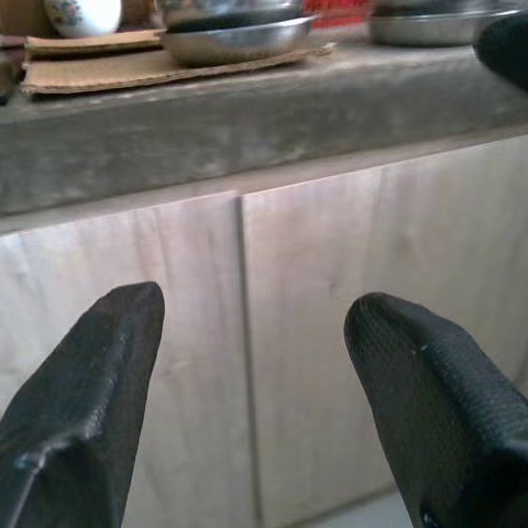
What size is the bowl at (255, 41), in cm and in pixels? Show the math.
Physical size: about 13.3 cm
Opposite edges: (168, 50), (305, 36)
Apparent size = sqrt((305 - 168)^2 + (50 - 36)^2) = 138 px
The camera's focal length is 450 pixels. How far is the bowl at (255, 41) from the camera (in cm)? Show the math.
Depth = focal length * physical size / apparent size = 450 * 13.3 / 138 = 43.4 cm
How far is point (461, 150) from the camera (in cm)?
51.6
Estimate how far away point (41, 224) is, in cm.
37.7
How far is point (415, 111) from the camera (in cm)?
47.1
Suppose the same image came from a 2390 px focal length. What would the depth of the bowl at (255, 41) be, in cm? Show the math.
Depth = focal length * physical size / apparent size = 2390 * 13.3 / 138 = 230.3 cm
